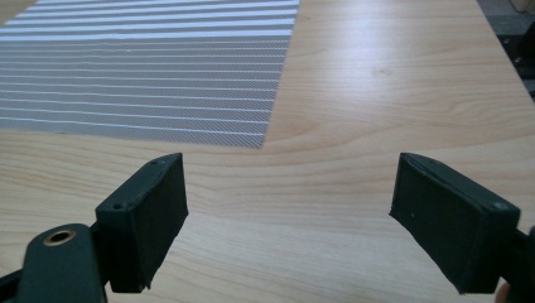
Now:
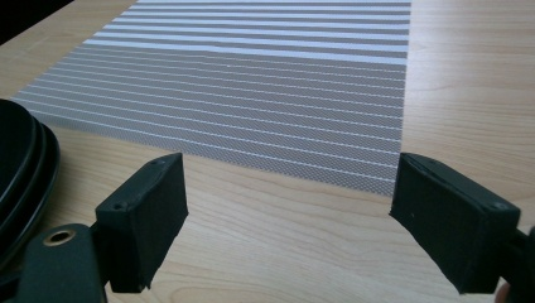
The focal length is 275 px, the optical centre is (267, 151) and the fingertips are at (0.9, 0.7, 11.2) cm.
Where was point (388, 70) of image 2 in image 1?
[274, 40]
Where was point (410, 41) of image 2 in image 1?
[298, 13]
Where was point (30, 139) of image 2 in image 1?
out of view
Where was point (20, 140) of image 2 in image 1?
out of view
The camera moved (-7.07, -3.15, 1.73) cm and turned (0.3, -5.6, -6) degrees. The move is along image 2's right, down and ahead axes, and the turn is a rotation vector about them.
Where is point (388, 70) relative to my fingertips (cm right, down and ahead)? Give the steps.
In image 1: (274, 40)
Lens distortion: small
Corrected for the turn = (274, 40) rotated by (-0.3, 5.6, 6) degrees = (313, 43)
Parallax in x = 313 - 388 = -75 px
Pixels from centre = 313 - 267 = 46 px
Depth = (focal length · move right - pixels from centre · move ahead) / parallax = (275 · (-7.07) - 46 · 1.73) / (-75) = (-1944.25 - 79.58) / (-75) = -2023.83 / (-75) = 27.0 cm
Right of the camera = (x - centre x) · depth / focal length = (388 - 267) · 27.0 / 275 = 11.9 cm
Down from the camera = (y - centre y) · depth / focal length = (70 - 151) · 27.0 / 275 = -8.0 cm
From the fingertips = (right, down, depth) - fingertips = (11.9, -8.0, 27.0) - (0.9, 0.7, 11.2) = (11.0, -8.7, 15.8) cm
If I closed now, would that point be between the fingertips? no
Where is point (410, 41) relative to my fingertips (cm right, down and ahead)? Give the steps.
In image 1: (298, 13)
Lens distortion: small
Corrected for the turn = (298, 13) rotated by (-0.3, 5.6, 6) degrees = (340, 18)
Parallax in x = 340 - 410 = -70 px
Pixels from centre = 340 - 267 = 73 px
Depth = (focal length · move right - pixels from centre · move ahead) / parallax = (275 · (-7.07) - 73 · 1.73) / (-70) = (-1944.25 - 126.29) / (-70) = -2070.54 / (-70) = 29.6 cm
Right of the camera ≈ 15.6 cm
Down from the camera ≈ -12.0 cm
From the fingertips = (right, down, depth) - fingertips = (15.6, -12.0, 29.6) - (0.9, 0.7, 11.2) = (14.7, -12.7, 18.4) cm
If I closed now, would that point be between the fingertips? no
